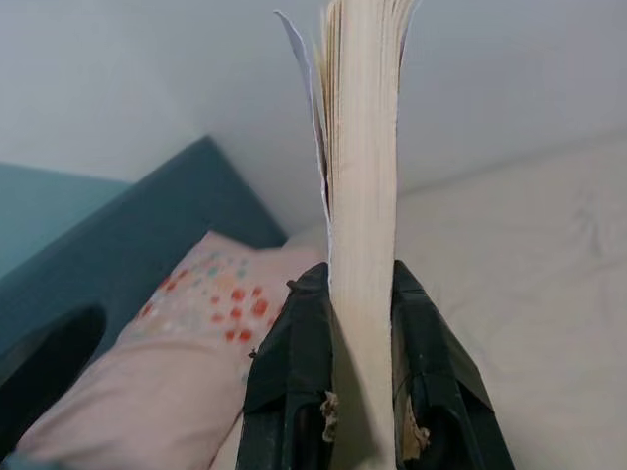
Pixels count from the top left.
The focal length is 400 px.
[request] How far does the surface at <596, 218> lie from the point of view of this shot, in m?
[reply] 0.628
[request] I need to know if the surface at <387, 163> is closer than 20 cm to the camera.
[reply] Yep
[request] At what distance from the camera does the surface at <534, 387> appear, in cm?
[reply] 47.7
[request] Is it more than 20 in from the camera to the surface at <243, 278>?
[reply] Yep
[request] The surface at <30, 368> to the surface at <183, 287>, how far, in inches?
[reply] 31.4
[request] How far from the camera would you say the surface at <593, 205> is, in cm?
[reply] 65.9
